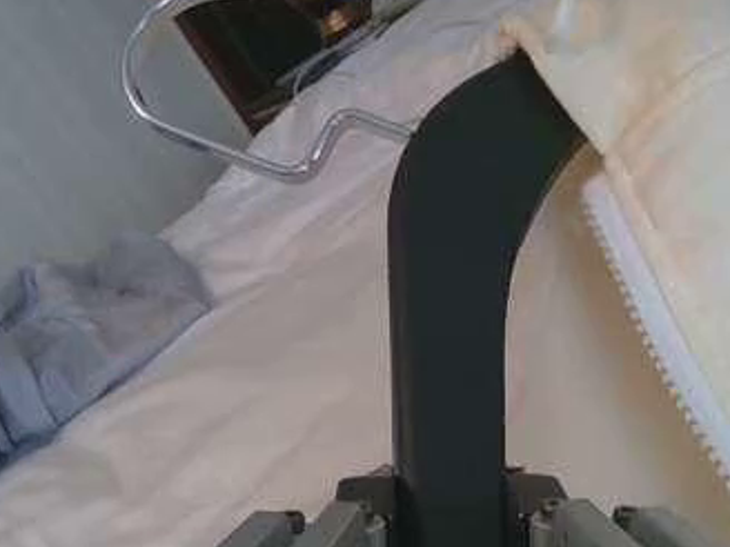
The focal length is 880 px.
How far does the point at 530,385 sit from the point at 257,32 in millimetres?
3278

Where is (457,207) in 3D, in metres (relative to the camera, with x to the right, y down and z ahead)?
(0.024, -0.017, 0.230)

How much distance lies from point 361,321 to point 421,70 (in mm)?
564

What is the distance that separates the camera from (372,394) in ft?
1.681

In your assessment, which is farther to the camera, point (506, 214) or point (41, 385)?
point (41, 385)

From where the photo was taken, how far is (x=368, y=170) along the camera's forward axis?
987 mm

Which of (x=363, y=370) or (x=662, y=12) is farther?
(x=363, y=370)

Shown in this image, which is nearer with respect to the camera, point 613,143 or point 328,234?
point 613,143

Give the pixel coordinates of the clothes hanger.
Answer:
(448, 261)

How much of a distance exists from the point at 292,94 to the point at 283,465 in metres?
1.815

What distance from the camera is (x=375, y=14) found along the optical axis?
221.5 cm

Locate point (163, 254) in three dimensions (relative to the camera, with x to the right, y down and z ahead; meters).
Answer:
(-0.283, -0.026, 1.252)

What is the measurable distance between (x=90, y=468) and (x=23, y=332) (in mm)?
250

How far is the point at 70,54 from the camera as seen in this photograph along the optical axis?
10.897 ft

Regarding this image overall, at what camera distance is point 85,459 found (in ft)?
2.228

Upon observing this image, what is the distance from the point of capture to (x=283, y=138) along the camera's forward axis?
4.958ft

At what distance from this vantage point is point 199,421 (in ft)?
2.000

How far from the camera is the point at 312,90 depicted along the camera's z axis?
58.73 inches
